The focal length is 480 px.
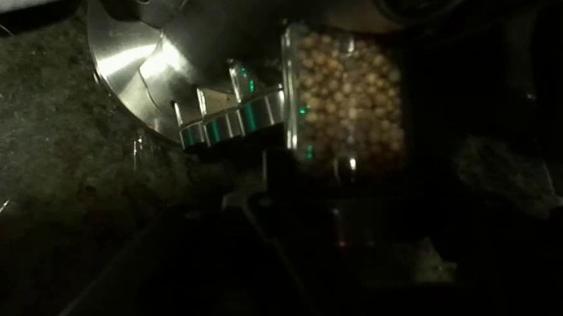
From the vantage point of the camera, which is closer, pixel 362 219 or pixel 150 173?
pixel 362 219

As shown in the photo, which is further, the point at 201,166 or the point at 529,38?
the point at 529,38

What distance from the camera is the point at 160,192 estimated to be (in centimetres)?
36.7

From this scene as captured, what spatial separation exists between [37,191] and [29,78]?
0.082 metres

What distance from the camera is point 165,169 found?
1.213ft

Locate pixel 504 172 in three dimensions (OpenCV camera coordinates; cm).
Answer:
(23.2, 1.5, 51.0)

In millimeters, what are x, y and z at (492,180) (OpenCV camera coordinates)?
(217, 22, 503)

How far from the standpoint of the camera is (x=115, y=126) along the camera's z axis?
0.356m

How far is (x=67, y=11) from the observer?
344 millimetres

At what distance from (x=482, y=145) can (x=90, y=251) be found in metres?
0.388

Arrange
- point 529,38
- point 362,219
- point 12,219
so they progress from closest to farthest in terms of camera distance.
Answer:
1. point 362,219
2. point 12,219
3. point 529,38

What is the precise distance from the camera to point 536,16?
0.421 metres

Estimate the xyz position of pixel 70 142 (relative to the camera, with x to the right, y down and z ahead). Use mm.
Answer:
(-155, -11, 343)

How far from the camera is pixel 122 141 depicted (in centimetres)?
35.7

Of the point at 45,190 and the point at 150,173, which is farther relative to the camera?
the point at 150,173

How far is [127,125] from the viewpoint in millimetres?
359

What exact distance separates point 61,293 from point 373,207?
0.283 metres

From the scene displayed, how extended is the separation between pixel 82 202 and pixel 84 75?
0.310 feet

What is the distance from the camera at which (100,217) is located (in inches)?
13.76

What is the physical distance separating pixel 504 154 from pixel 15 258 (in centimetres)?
46.2

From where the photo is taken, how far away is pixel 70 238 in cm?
34.1

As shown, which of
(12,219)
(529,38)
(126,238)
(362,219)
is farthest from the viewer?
(529,38)

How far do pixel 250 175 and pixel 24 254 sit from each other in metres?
0.176
